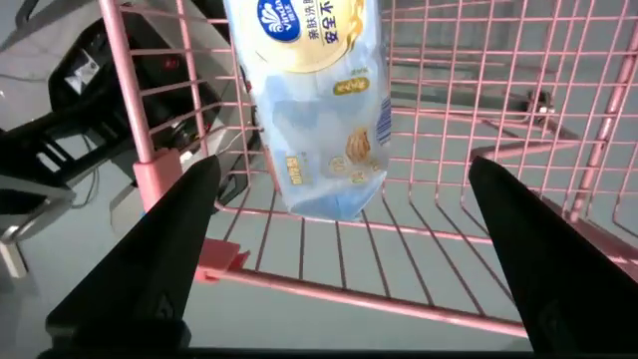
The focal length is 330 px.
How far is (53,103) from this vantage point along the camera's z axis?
0.832 metres

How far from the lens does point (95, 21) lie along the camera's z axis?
28.70 inches

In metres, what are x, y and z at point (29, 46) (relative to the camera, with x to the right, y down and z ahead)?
(-0.673, -0.321, 0.783)

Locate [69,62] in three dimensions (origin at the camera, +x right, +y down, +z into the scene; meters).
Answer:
(-0.588, -0.287, 0.789)

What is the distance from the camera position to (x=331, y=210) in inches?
8.42

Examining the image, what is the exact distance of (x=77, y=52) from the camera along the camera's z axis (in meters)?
0.781

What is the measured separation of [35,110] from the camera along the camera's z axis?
0.824 m

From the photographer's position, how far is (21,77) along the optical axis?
802mm

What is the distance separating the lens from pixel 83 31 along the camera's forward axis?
0.745 metres

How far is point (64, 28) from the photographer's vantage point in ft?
2.474
